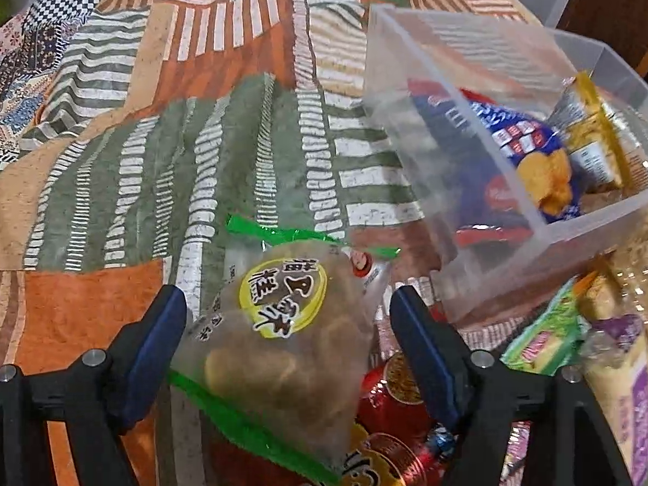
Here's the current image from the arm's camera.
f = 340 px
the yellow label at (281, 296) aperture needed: 2.7 cm.
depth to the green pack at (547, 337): 9.6 cm.
